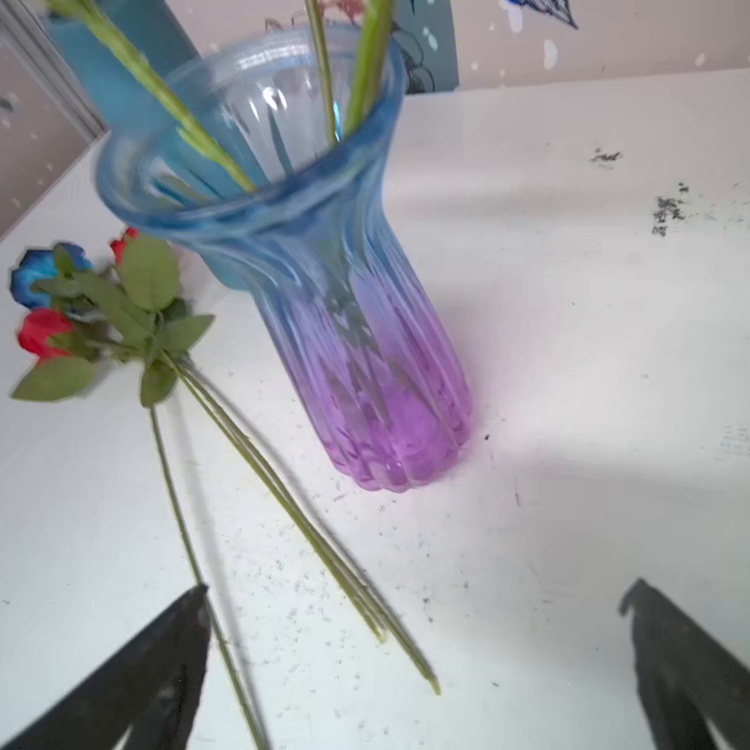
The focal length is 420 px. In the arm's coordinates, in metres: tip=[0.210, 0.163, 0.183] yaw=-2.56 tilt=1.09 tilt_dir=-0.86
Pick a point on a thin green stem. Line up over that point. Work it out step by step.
Thin green stem: at (234, 673)
Going straight down, the gripper lands at: (488, 650)
Offset right in the image ≈ -0.151 m
Offset up in the image ≈ -0.010 m
Image right, in the arm's axes = (cos(yaw), sin(yaw)) = (cos(-2.56), sin(-2.56)) = (-0.836, -0.549)
Image up, in the arm's axes = (-sin(yaw), cos(yaw)) = (0.549, -0.836)
Move = offset right × image right + offset up × image up = -0.151 × (-0.836, -0.549) + (-0.010) × (0.549, -0.836) = (0.121, 0.091) m
New position = tip + move = (0.210, 0.163) + (0.121, 0.091) = (0.331, 0.254) m
Distance to move = √(0.121² + 0.091²) = 0.151 m
Lined up before moving (within 0.02 m)? 0.151 ≥ 0.02, so no
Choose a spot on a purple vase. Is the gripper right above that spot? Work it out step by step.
Purple vase: at (305, 238)
Going straight down, the gripper lands at: (488, 650)
Offset right in the image ≈ -0.026 m
Offset up in the image ≈ 0.089 m
Image right, in the arm's axes = (cos(yaw), sin(yaw)) = (cos(-2.56), sin(-2.56)) = (-0.836, -0.549)
Image up, in the arm's axes = (-sin(yaw), cos(yaw)) = (0.549, -0.836)
Move = offset right × image right + offset up × image up = -0.026 × (-0.836, -0.549) + 0.089 × (0.549, -0.836) = (0.071, -0.060) m
New position = tip + move = (0.210, 0.163) + (0.071, -0.060) = (0.281, 0.103) m
Distance to move = √(0.071² + (-0.060)²) = 0.093 m
Lined up (within 0.02 m)? 0.093 ≥ 0.02, so no
